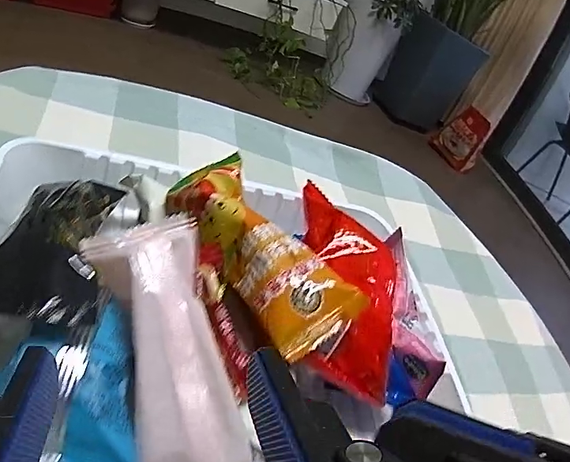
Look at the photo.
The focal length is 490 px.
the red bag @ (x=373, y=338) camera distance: 240 millimetres
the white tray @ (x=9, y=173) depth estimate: 260 millimetres
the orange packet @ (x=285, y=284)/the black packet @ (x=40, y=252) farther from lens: the orange packet
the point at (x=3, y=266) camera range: 160 millimetres
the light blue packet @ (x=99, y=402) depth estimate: 159 millimetres
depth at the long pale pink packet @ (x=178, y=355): 181 millimetres
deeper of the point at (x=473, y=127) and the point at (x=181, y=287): the point at (x=473, y=127)
